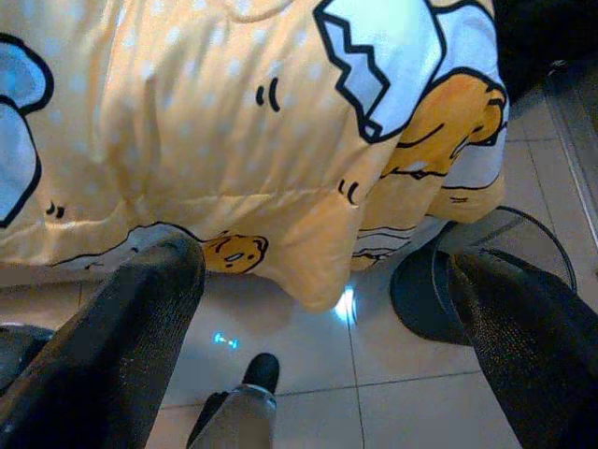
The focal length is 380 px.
Question: Compute the depth of the point at 272,382 in camera coordinates. Answer in centimeters.
Answer: 69.6 cm

Question: Is the camera closer to the point at 303,110 than to the point at 301,283?
Answer: yes

Question: I want to know how far the point at 340,50 is from the camera. Answer in centimeters.
Answer: 27.2 cm

